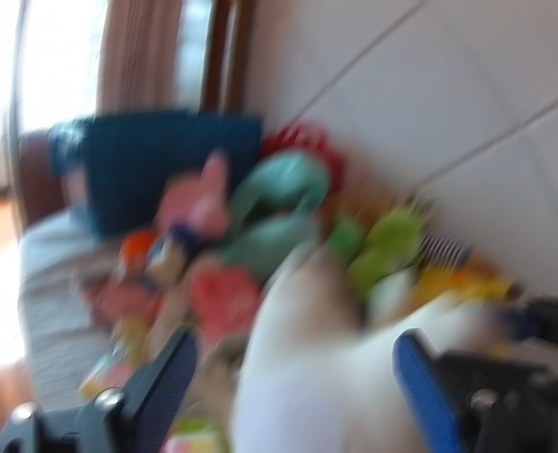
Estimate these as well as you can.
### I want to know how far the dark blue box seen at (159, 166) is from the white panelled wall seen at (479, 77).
~82 centimeters

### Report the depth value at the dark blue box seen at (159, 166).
~75 centimeters

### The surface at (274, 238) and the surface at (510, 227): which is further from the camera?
The surface at (510, 227)

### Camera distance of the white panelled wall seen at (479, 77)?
~61 centimeters

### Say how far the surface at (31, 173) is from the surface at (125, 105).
~74 centimeters

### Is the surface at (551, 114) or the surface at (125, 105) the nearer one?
The surface at (551, 114)

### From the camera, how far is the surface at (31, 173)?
~157 centimeters

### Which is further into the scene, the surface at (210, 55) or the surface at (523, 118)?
The surface at (210, 55)

